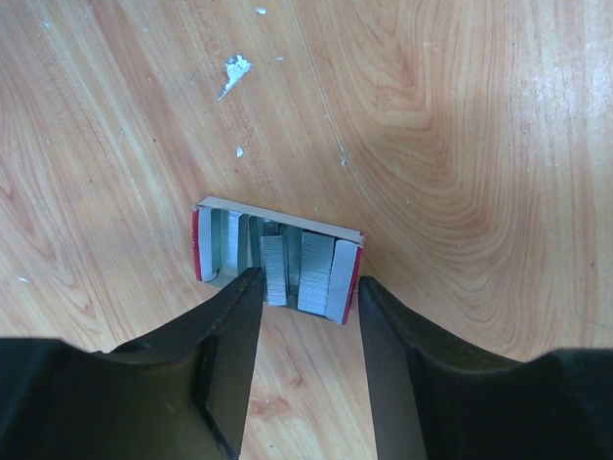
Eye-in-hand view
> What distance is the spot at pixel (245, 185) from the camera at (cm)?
15.0 cm
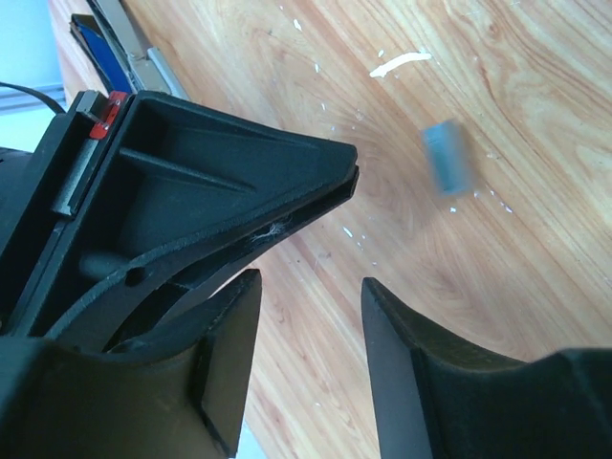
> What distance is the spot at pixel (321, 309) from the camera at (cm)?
30.4 cm
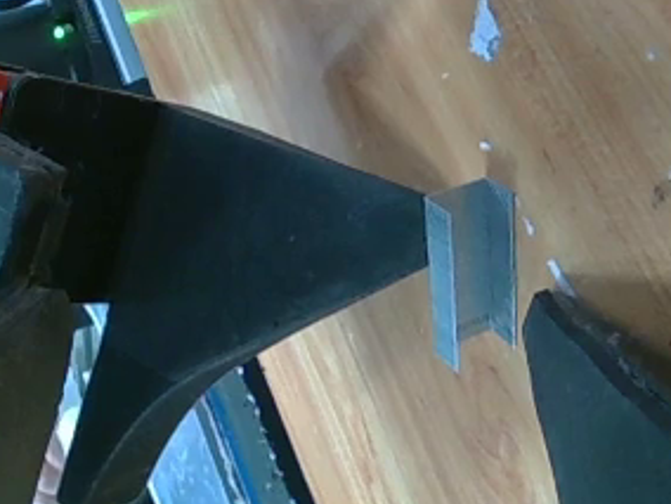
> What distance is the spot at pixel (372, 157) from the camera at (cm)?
19.8 cm
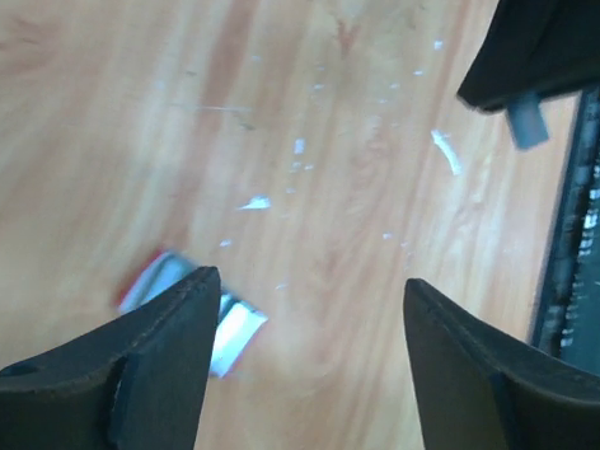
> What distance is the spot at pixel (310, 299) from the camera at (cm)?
29.0 cm
